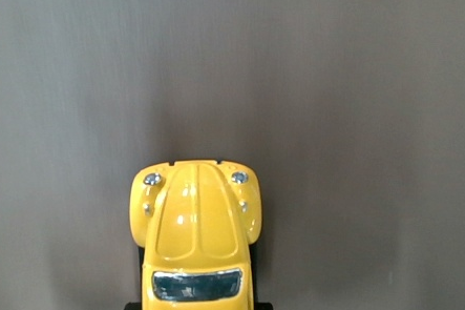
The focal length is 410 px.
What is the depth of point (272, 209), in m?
0.16
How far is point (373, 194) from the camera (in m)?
0.17
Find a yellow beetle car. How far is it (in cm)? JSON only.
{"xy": [195, 212], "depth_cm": 13.4}
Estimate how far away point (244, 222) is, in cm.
14.1
